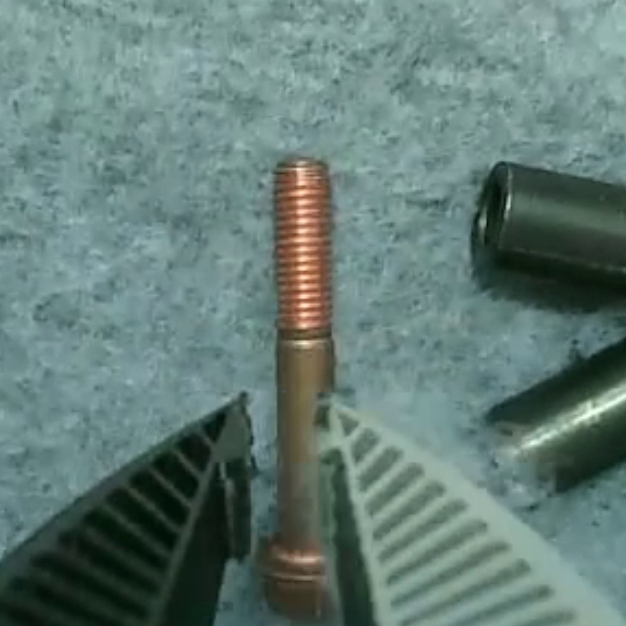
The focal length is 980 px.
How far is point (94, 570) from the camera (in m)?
0.10
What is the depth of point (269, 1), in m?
0.16
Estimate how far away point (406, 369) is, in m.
0.17
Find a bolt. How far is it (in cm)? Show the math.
Location: (304, 289)
Edges: (292, 616), (305, 160)
Size in the image = √((305 - 292)² + (616 - 160)²) = 456 px
Physical size ≈ 7.5 cm
Depth = focal length · physical size / size in the image = 980 · 7.5 / 456 = 16.1 cm
